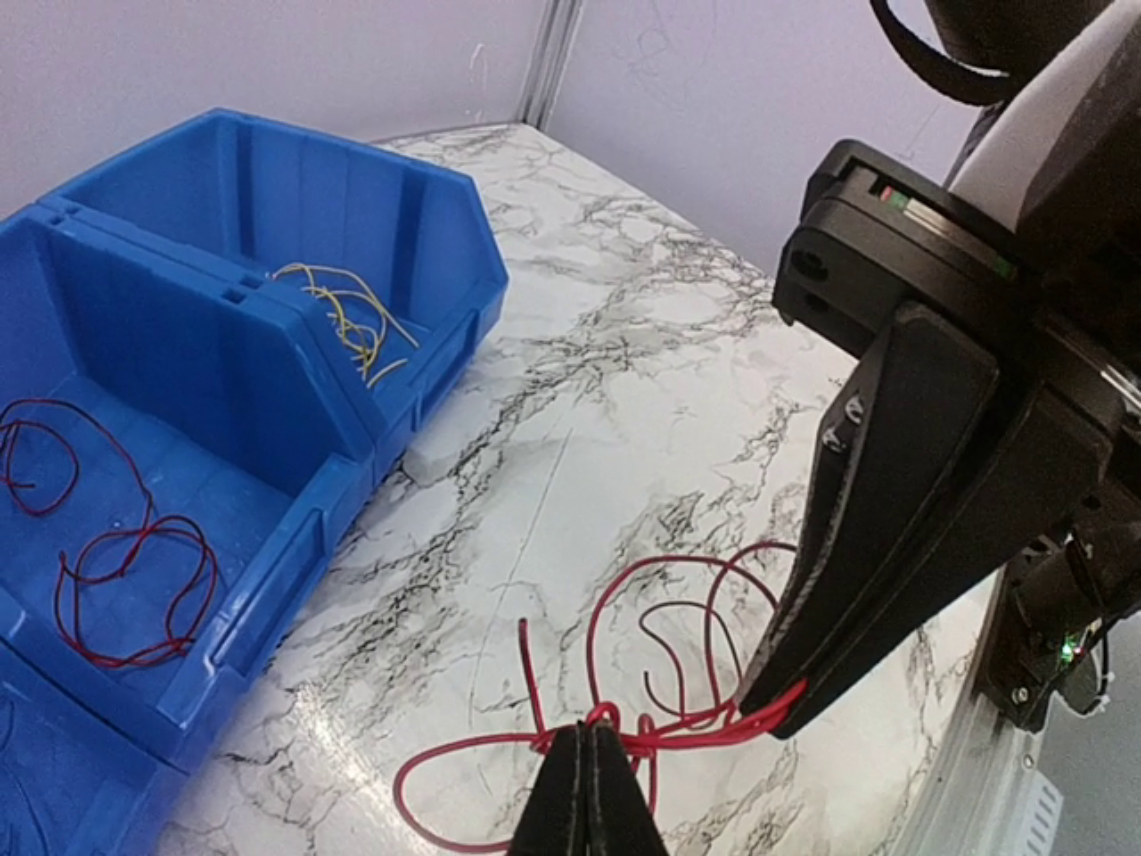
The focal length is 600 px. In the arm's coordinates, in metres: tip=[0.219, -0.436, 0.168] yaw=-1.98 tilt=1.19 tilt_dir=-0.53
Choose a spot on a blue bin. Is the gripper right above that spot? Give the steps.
Blue bin: at (207, 375)
Going straight down, the gripper lands at: (477, 828)
Error right in the picture ~ -0.148 m
Error up in the picture ~ 0.155 m
Picture right, in the arm's axes = (cos(yaw), sin(yaw)) = (cos(-1.98), sin(-1.98)) = (-0.398, -0.917)
Picture up, in the arm's axes = (-sin(yaw), cos(yaw)) = (0.917, -0.398)
Move = error right * picture right + error up * picture up = -0.148 * (-0.398, -0.917) + 0.155 * (0.917, -0.398) = (0.201, 0.074) m
Goal = tip + move = (0.219, -0.436) + (0.201, 0.074) = (0.420, -0.362) m
Length of the move = sqrt(0.201**2 + 0.074**2) = 0.214 m
Lined up (within 0.02 m)? 0.214 >= 0.02, so no
